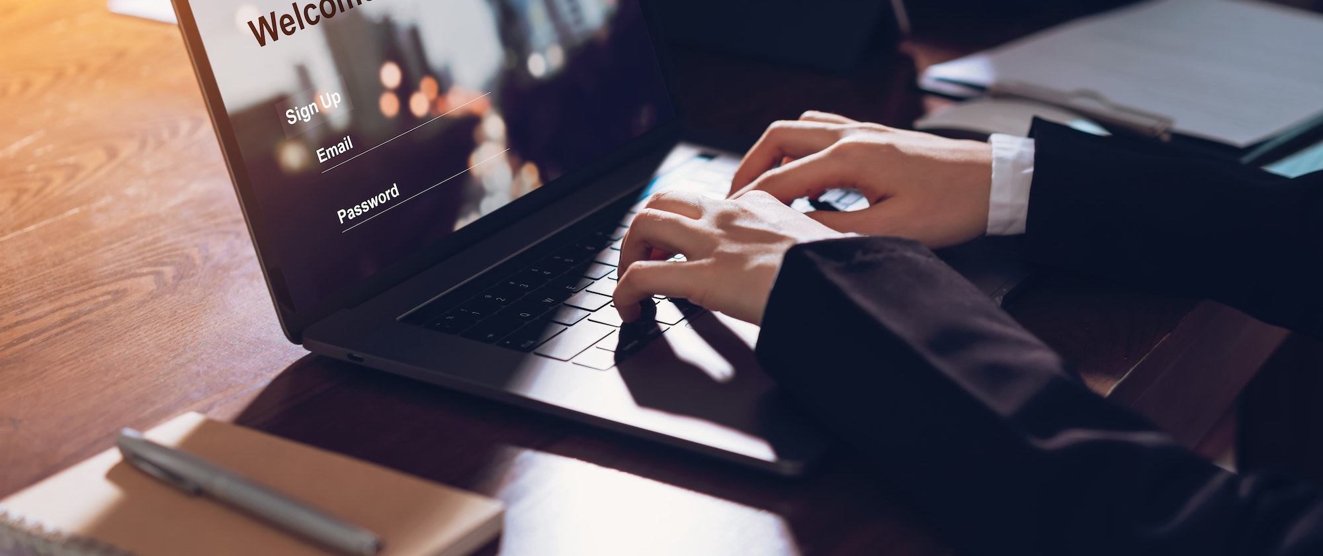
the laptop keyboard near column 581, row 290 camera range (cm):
75.2
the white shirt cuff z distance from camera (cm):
79.7
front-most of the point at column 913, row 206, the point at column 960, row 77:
point at column 913, row 206
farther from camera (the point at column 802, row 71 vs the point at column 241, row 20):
point at column 802, row 71
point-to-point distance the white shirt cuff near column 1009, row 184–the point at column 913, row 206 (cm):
6.0
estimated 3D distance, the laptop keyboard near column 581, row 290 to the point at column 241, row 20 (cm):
22.3
